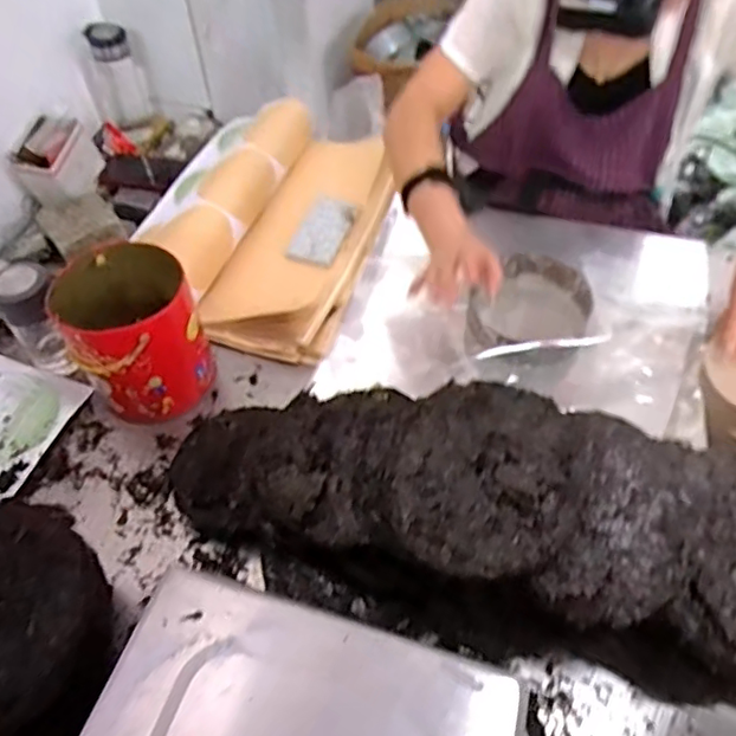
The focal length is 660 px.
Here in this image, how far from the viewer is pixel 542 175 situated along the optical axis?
1.045 meters

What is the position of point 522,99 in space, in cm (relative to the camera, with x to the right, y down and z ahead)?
(22.4, -38.9, 95.6)

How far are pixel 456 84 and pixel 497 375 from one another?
39.5 cm

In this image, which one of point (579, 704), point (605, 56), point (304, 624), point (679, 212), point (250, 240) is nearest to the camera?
point (304, 624)

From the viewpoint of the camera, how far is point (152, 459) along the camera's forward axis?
86.1 cm

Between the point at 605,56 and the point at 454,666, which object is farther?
the point at 605,56

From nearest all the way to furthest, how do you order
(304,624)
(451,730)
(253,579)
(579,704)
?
1. (451,730)
2. (304,624)
3. (579,704)
4. (253,579)

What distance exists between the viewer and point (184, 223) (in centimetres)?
94.9

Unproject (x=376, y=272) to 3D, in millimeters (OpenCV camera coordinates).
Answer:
(14, -146, 1009)

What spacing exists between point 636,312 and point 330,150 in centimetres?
57.5

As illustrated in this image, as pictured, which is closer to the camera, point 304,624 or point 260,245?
point 304,624

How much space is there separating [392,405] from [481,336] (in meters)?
0.227

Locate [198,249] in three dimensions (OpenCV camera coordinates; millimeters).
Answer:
(-250, -175, 968)

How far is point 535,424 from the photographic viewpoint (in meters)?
0.647

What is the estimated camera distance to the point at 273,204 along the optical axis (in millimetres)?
1069

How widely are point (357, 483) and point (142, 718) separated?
29.4 cm

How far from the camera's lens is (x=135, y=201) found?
1074 mm

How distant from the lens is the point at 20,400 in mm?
892

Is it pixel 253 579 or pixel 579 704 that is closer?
pixel 579 704

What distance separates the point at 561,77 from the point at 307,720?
0.845m

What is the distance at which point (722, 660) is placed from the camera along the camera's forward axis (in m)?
0.591

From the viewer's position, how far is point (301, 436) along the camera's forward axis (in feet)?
2.507

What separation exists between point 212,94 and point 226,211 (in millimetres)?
282
